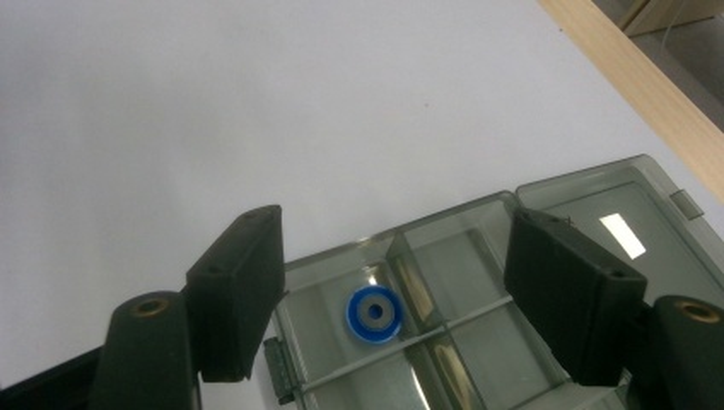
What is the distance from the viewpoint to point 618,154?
269 mm

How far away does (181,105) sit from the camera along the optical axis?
243mm

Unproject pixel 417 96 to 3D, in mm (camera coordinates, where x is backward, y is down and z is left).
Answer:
(-271, -79, -41)

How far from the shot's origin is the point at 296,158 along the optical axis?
234 mm

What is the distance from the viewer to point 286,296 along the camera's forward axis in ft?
0.630

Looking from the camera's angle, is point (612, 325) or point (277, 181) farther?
point (277, 181)

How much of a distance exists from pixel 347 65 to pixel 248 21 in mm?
86

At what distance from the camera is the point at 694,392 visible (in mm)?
48

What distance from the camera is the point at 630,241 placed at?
22.9cm

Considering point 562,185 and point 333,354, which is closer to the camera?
point 333,354

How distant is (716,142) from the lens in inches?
12.15

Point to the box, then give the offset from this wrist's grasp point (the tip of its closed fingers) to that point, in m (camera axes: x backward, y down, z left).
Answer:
(427,219), offset (-0.066, 0.000, -0.023)

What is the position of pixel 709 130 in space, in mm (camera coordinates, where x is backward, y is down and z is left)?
(-315, -63, -297)

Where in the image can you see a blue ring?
(373,313)

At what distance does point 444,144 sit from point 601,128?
5.06 inches

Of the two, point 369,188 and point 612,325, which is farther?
point 369,188

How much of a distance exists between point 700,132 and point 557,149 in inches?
6.19

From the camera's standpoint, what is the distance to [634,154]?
0.271 metres
